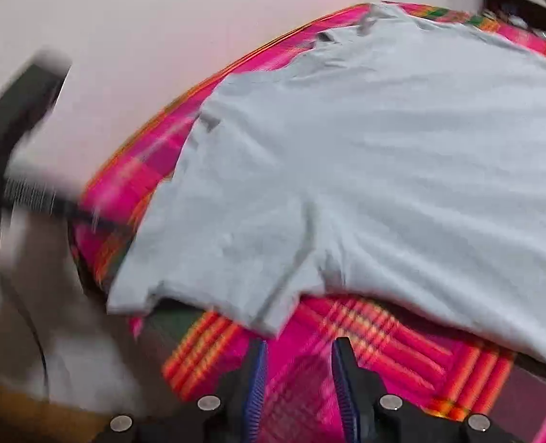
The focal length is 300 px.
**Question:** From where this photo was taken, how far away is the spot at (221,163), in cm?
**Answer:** 24 cm from the camera.

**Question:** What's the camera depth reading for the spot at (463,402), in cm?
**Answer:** About 10 cm.

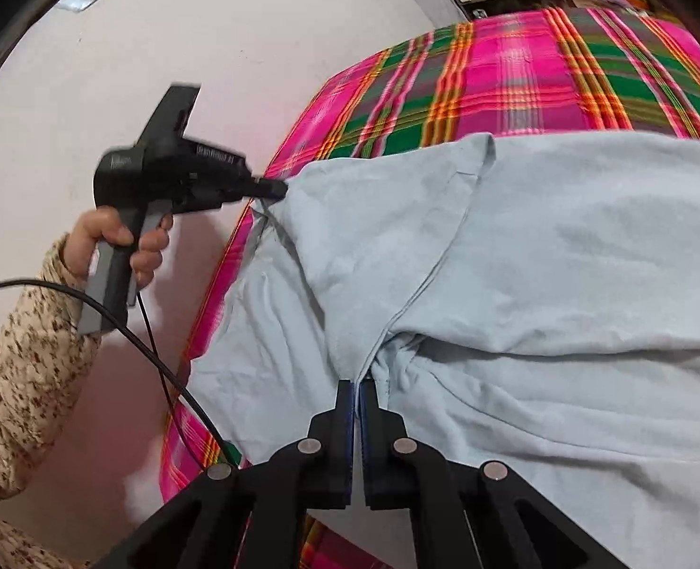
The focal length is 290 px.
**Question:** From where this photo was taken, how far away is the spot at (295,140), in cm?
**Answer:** 40 cm from the camera.

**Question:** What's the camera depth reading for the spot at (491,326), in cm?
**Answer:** About 11 cm.

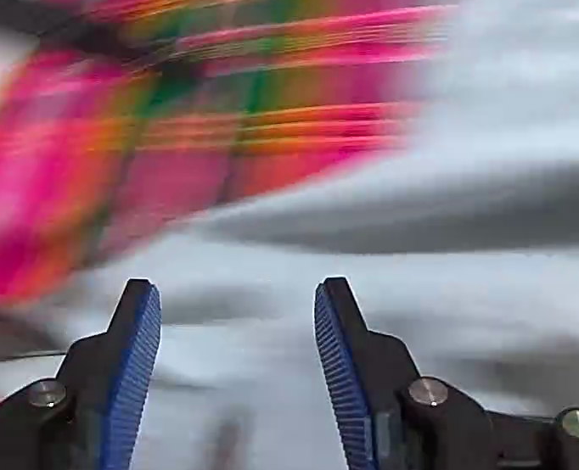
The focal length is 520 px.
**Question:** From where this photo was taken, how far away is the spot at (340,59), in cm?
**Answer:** 30 cm from the camera.

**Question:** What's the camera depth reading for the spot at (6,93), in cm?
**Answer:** About 41 cm.

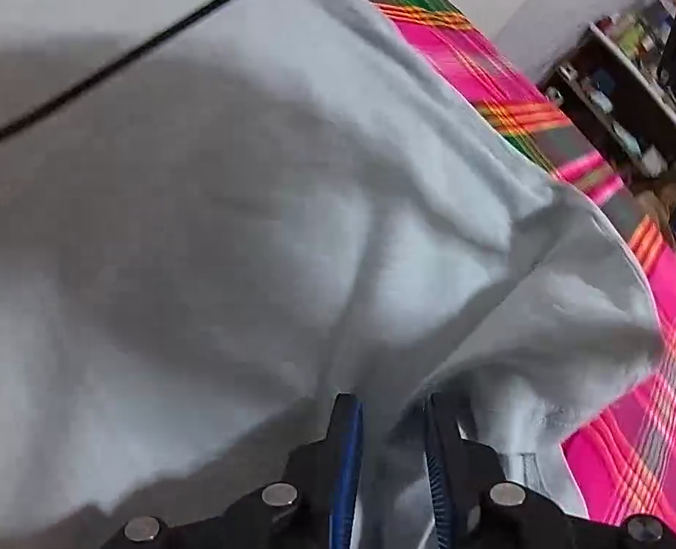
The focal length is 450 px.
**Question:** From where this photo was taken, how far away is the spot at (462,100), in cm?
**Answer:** 27 cm from the camera.

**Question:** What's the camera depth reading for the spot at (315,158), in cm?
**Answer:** About 17 cm.

